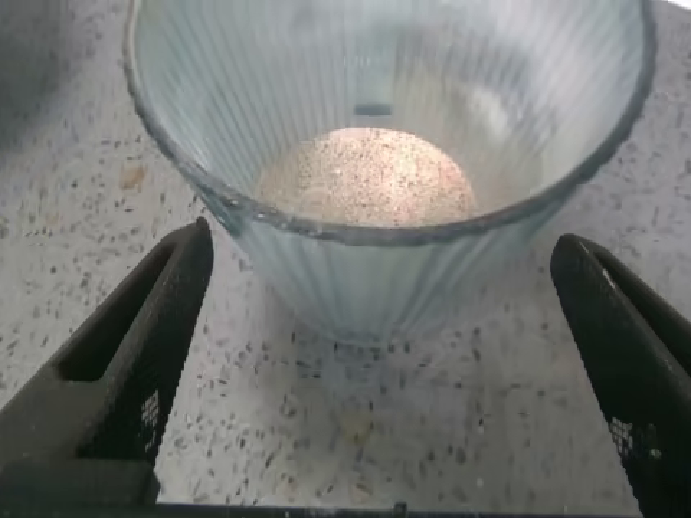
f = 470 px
Input: What's the z-distance of the cup @ (380, 158) from the camera? Answer in mm. No need to be exact.
Output: 182
Input: Which is the more faraway one, point (278, 403) or point (95, 25)?
Output: point (95, 25)
Input: Give me the depth of point (87, 226). Answer in mm. No need to be exact.
Output: 184
Input: What is the distance between the camera and point (343, 472)? Answer in mm. No need to be exact.
Output: 149
